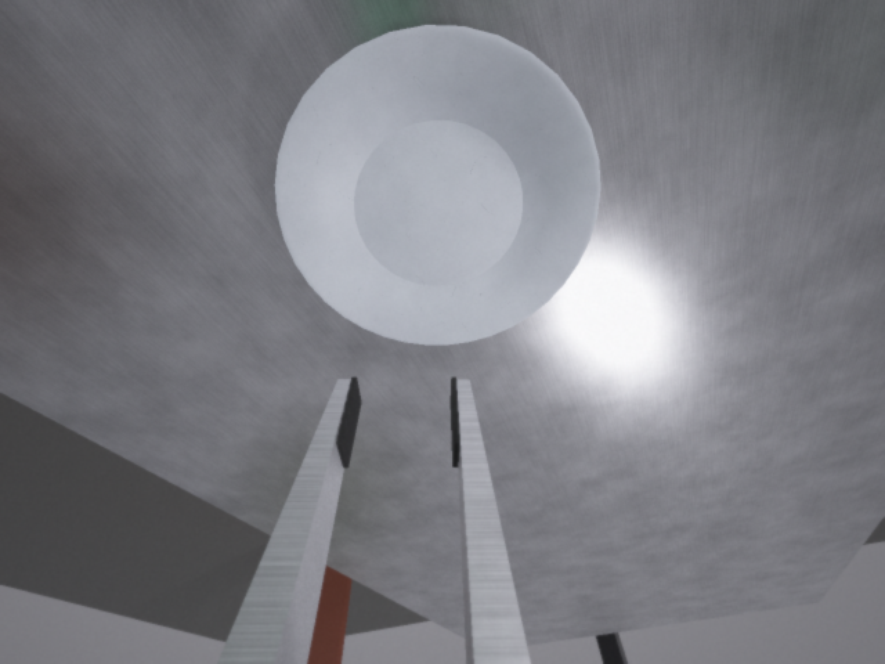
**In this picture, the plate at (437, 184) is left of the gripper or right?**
right

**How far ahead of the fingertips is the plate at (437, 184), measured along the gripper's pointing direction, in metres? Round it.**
0.14

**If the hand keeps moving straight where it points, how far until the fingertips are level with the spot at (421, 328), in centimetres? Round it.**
12

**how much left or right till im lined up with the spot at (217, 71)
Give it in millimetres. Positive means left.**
+104

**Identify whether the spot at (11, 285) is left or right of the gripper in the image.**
left

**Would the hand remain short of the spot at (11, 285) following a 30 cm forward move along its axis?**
no

